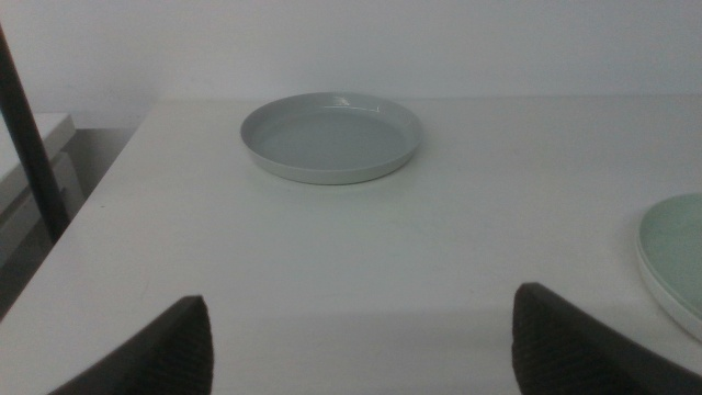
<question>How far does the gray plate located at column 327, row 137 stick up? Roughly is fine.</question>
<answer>19 mm.</answer>
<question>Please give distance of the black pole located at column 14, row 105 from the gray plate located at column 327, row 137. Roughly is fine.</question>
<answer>273 mm.</answer>
